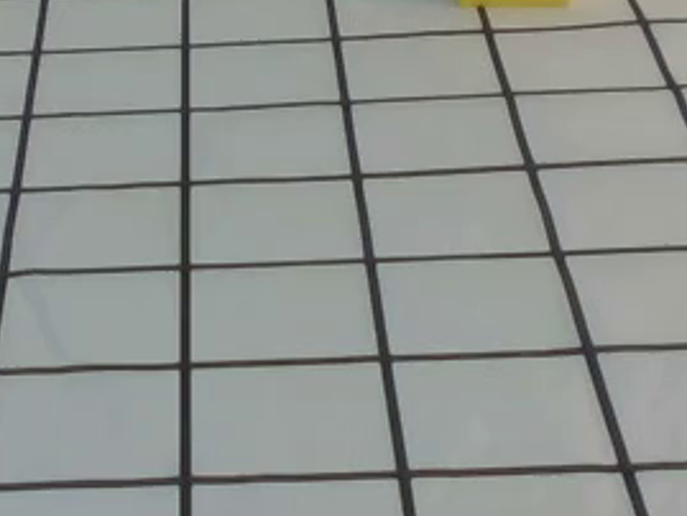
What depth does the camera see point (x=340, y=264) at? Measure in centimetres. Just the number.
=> 49.6
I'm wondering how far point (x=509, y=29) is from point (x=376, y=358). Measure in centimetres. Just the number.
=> 20.4
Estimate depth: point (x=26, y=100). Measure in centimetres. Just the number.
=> 57.2
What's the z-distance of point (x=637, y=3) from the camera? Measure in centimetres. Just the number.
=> 63.4
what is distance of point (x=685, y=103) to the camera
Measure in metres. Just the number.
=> 0.574
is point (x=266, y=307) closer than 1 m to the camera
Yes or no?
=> Yes.
